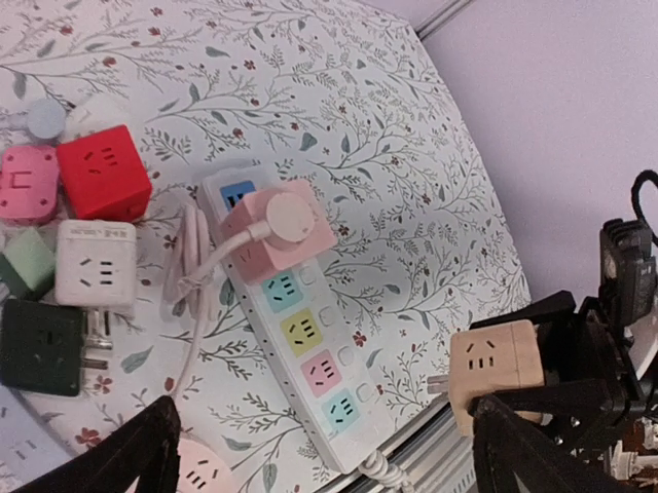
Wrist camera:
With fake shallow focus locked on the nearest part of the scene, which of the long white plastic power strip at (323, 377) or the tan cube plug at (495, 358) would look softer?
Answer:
the long white plastic power strip
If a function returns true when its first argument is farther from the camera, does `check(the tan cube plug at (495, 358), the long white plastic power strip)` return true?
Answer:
no
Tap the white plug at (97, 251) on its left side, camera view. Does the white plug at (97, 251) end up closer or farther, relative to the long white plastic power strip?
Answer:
closer
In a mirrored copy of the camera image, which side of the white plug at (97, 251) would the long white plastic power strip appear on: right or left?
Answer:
left
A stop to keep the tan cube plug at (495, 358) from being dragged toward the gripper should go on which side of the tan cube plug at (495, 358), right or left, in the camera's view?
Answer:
left
